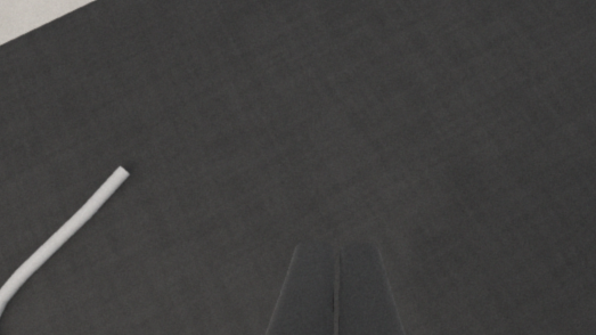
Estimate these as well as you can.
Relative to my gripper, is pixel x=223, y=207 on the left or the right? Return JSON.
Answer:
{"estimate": "left"}
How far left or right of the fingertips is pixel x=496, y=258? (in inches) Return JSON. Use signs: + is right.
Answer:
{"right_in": 2.0}
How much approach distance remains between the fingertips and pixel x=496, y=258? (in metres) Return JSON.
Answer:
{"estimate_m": 0.098}
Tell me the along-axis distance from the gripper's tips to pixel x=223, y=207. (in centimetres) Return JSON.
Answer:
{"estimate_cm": 11.1}
